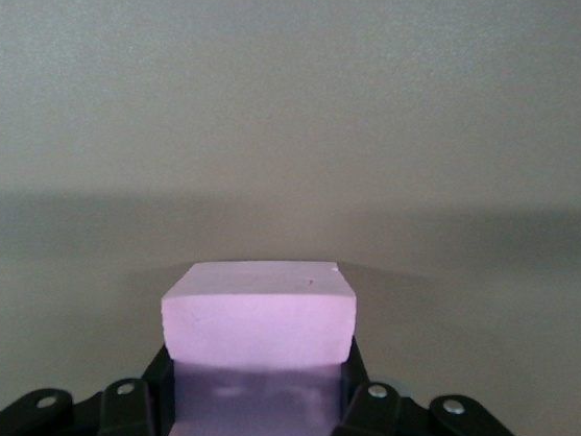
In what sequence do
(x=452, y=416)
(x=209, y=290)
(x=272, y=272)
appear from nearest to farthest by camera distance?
(x=452, y=416) → (x=209, y=290) → (x=272, y=272)

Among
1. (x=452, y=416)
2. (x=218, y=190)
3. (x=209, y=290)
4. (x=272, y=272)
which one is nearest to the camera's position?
(x=452, y=416)

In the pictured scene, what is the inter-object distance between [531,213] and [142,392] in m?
0.173

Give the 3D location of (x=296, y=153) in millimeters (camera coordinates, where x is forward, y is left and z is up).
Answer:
(177, -3, 28)

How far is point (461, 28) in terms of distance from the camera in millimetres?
166

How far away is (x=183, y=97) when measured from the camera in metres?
0.173

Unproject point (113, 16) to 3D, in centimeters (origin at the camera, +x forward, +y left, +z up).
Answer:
(16.6, 7.4, 8.4)

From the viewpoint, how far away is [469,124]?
0.174 metres

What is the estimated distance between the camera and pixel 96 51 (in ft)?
0.554

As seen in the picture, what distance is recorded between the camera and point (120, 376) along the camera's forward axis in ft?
0.659

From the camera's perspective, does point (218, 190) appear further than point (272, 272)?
Yes

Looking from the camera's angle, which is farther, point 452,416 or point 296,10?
point 296,10

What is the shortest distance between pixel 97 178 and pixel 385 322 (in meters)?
0.149

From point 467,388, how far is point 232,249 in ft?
0.442

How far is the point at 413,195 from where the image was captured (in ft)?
0.592

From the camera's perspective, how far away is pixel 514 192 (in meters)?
0.180

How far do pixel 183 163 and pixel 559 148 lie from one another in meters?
0.166

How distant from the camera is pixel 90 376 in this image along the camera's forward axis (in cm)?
20.1

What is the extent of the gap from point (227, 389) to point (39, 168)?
0.433ft

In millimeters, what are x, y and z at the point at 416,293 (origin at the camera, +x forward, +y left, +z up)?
(190, -59, -35)

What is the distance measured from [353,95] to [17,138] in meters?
0.149

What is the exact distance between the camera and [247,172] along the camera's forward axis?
0.585 ft
